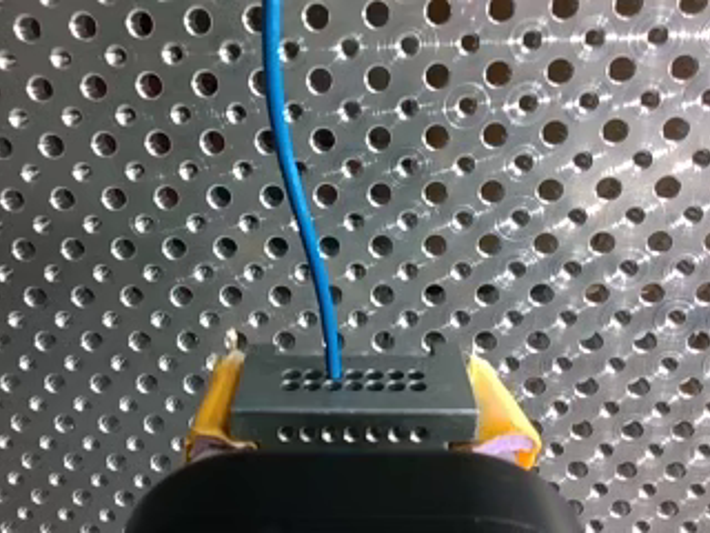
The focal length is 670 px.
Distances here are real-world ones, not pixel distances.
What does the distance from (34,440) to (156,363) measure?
7.3cm

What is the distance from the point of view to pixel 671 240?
246mm

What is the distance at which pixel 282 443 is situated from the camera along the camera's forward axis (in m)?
0.11

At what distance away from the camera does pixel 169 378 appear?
0.28 meters

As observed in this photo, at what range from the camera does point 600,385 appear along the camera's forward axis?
26.7 cm

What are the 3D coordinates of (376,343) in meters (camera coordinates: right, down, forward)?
(0.009, 0.031, 0.268)

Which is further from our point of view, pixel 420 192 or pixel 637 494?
pixel 637 494

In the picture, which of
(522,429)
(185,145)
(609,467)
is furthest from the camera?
(609,467)

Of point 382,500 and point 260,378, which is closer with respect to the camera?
point 382,500

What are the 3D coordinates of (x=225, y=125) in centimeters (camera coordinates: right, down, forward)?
(-4.6, -5.0, 23.9)

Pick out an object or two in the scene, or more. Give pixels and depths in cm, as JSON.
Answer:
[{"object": "perforated table", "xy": [593, 223], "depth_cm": 24.4}, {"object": "dark connector", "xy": [353, 391], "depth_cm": 11.2}]

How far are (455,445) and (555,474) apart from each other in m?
0.19

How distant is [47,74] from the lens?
23.6 centimetres

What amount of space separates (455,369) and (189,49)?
0.537 feet

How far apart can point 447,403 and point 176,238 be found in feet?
0.58

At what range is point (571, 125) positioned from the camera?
0.23 metres

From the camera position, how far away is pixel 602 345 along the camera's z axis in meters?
0.26

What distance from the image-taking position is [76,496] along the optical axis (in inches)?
12.08
